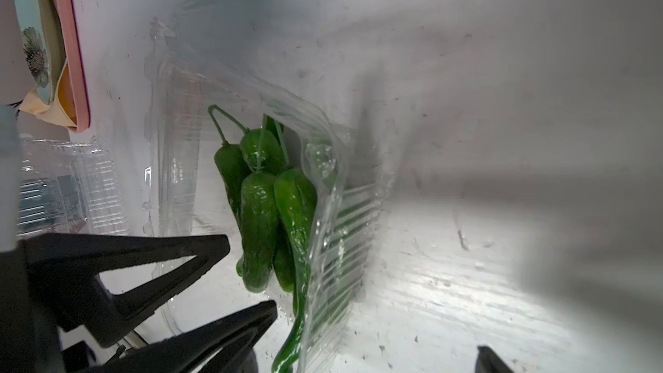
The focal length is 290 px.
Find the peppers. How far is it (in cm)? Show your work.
Location: (264, 218)
Opposite edges: (240, 231), (278, 231)
Apparent size = 278 - 240 = 38 px
Actual size ≈ 2.0 cm
Distance = focal length * actual size / apparent size = 290 * 2.0 / 38 = 15.3 cm
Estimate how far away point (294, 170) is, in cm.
13.8
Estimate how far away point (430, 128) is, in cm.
12.4
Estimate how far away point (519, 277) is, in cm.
11.6
